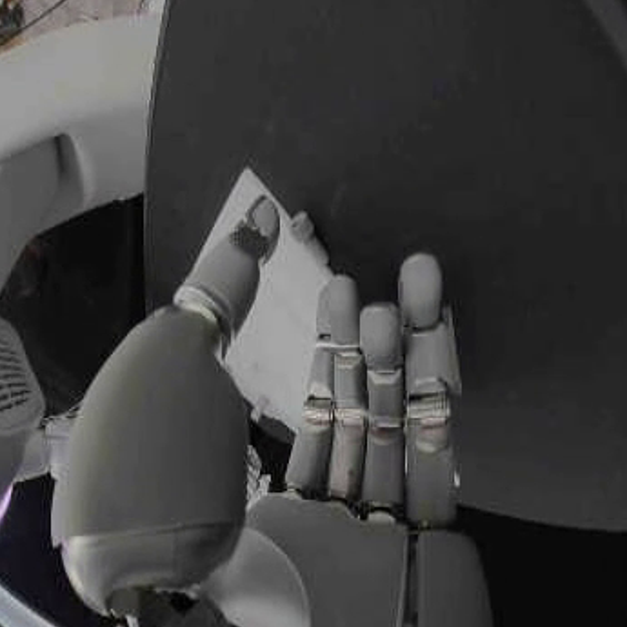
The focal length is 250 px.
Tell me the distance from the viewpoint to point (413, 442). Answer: Close to 3.3 inches.
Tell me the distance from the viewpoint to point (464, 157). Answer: Close to 3.4 inches.
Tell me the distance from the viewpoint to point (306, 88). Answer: Close to 3.8 inches.
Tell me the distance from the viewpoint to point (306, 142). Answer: Close to 4.5 inches.
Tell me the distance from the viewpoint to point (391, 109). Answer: Close to 3.5 inches.
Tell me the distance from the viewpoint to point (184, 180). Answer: Close to 6.5 inches.
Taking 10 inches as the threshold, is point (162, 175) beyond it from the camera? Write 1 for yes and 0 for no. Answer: 0
